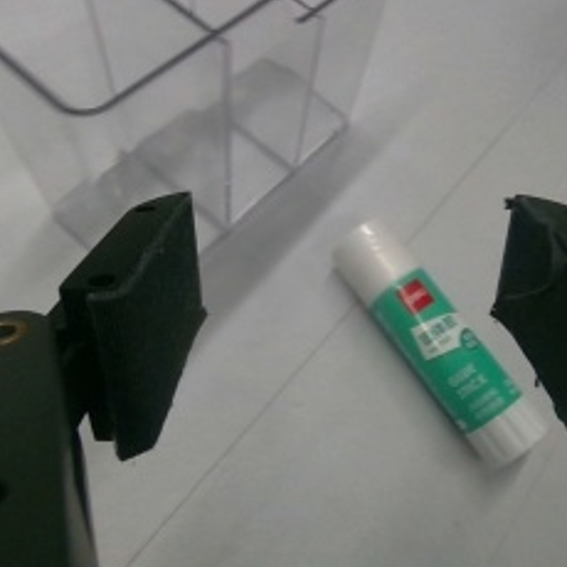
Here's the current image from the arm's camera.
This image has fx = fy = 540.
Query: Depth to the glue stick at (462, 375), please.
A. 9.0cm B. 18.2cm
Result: B.
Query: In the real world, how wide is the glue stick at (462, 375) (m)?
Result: 0.022m.
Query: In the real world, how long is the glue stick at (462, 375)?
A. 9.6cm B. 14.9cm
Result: A.
